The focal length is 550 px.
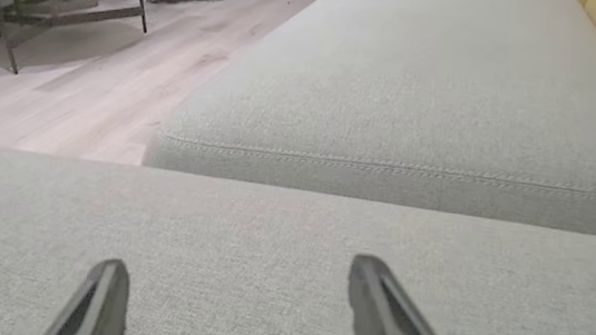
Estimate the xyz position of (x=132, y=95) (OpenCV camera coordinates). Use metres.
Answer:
(-0.538, -0.235, 1.765)

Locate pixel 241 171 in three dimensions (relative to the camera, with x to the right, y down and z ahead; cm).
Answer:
(-6.1, 0.5, 58.1)

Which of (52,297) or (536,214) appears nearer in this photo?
(52,297)

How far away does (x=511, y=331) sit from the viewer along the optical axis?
0.874 ft

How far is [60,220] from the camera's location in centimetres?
35.7

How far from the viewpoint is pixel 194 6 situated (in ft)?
10.28

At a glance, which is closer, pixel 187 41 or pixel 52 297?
pixel 52 297

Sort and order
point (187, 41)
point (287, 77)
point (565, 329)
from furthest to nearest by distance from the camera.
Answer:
point (187, 41) > point (287, 77) > point (565, 329)

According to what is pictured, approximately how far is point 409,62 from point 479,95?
115 millimetres

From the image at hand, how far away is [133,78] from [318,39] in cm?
123.9

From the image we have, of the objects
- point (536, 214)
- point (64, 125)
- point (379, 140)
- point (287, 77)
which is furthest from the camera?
point (64, 125)

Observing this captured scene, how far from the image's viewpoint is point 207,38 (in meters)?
2.45

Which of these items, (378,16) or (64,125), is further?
(64,125)

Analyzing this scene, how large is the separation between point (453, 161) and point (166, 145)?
0.30m

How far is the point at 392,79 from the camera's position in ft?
2.18

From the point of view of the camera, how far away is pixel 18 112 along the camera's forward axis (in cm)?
163.1

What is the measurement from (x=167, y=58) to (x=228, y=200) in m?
1.87

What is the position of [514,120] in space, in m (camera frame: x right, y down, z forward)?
(0.213, -0.044, 0.584)

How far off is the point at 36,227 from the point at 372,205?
23.6 cm

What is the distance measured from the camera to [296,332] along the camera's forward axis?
0.851 feet

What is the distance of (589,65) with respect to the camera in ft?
2.53

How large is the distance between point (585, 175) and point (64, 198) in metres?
0.45

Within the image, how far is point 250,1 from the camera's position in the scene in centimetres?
321.6
